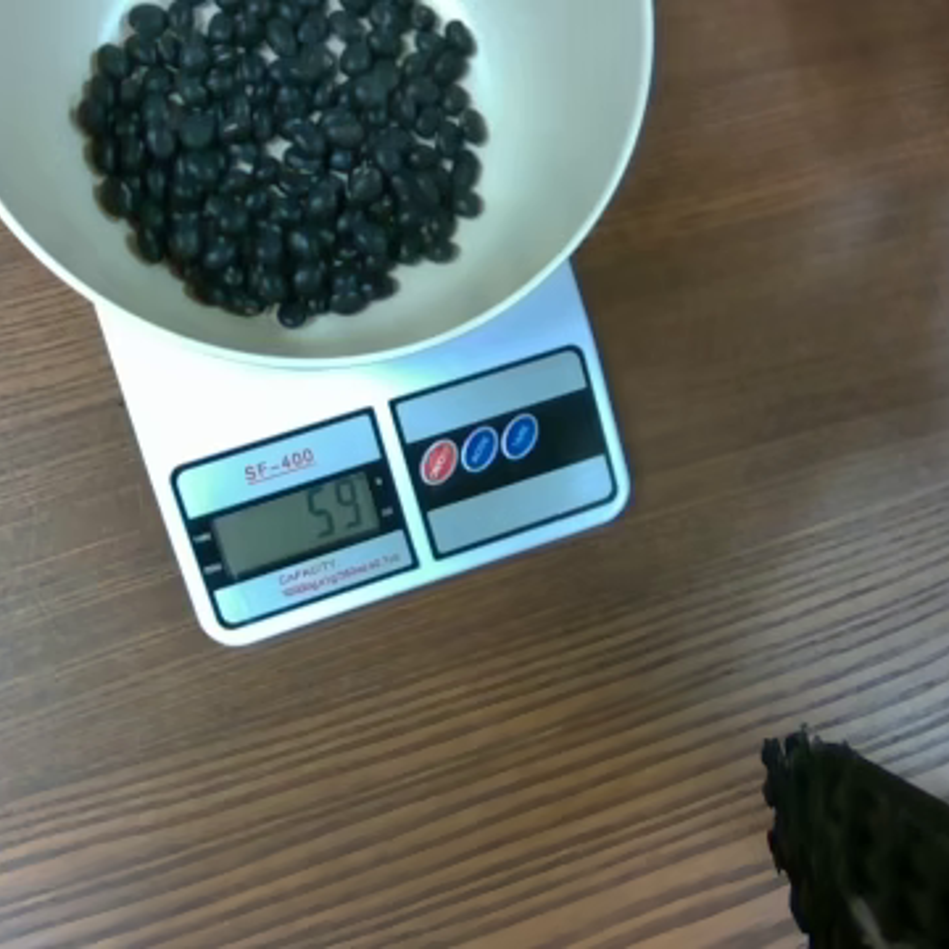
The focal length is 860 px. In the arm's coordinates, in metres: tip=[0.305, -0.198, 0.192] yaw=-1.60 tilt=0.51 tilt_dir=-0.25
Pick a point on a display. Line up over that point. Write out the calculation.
Display: pixel (272, 531)
Going straight down, the gripper lands at: (325, 600)
Gap right in the picture ≈ -0.017 m
Gap up in the picture ≈ 0.023 m
Picture right, in the arm's axes = (cos(yaw), sin(yaw)) = (cos(-1.60), sin(-1.60)) = (-0.029, -1.000)
Picture up, in the arm's axes = (-sin(yaw), cos(yaw)) = (1.000, -0.029)
Move = gap right × picture right + gap up × picture up = -0.017 × (-0.029, -1.000) + 0.023 × (1.000, -0.029) = (0.023, 0.016) m
Target = tip + move = (0.305, -0.198) + (0.023, 0.016) = (0.328, -0.182) m
Distance to move = √(0.023² + 0.016²) = 0.028 m
Lined up already (within 0.02 m)? 0.028 ≥ 0.02, so no
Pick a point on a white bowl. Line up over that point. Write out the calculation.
White bowl: pixel (560, 77)
Going straight down, the gripper lands at: (325, 600)
Gap right in the picture ≈ 0.062 m
Gap up in the picture ≈ 0.151 m
Picture right, in the arm's axes = (cos(yaw), sin(yaw)) = (cos(-1.60), sin(-1.60)) = (-0.029, -1.000)
Picture up, in the arm's axes = (-sin(yaw), cos(yaw)) = (1.000, -0.029)
Move = gap right × picture right + gap up × picture up = 0.062 × (-0.029, -1.000) + 0.151 × (1.000, -0.029) = (0.149, -0.066) m
Target = tip + move = (0.305, -0.198) + (0.149, -0.066) = (0.454, -0.264) m
Distance to move = √(0.149² + (-0.066)²) = 0.163 m
Lined up already (within 0.02 m)? 0.163 ≥ 0.02, so no
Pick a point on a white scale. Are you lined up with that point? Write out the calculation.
White scale: pixel (359, 478)
Going straight down, the gripper lands at: (325, 600)
Gap right in the picture ≈ 0.011 m
Gap up in the picture ≈ 0.040 m
Picture right, in the arm's axes = (cos(yaw), sin(yaw)) = (cos(-1.60), sin(-1.60)) = (-0.029, -1.000)
Picture up, in the arm's axes = (-sin(yaw), cos(yaw)) = (1.000, -0.029)
Move = gap right × picture right + gap up × picture up = 0.011 × (-0.029, -1.000) + 0.040 × (1.000, -0.029) = (0.040, -0.012) m
Target = tip + move = (0.305, -0.198) + (0.040, -0.012) = (0.345, -0.210) m
Distance to move = √(0.040² + (-0.012)²) = 0.042 m
Lined up (within 0.02 m)? 0.042 ≥ 0.02, so no
